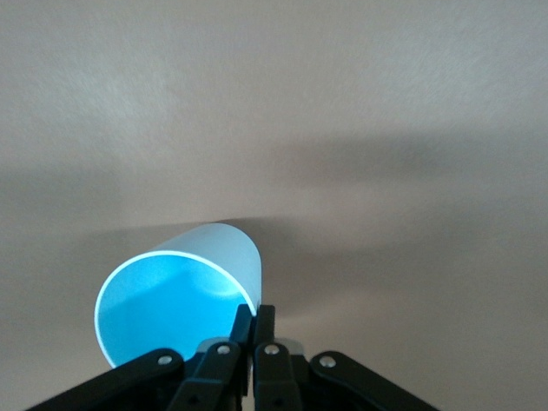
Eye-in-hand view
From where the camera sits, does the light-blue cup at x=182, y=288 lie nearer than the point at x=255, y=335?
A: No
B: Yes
A
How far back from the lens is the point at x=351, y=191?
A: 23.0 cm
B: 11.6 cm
A
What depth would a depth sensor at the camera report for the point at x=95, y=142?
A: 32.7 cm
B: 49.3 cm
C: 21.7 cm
C
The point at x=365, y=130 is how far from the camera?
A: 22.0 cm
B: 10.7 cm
A
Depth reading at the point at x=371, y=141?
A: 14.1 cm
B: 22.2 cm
B
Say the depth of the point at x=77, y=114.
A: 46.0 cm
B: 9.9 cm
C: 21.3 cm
C
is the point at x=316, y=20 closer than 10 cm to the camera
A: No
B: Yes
A
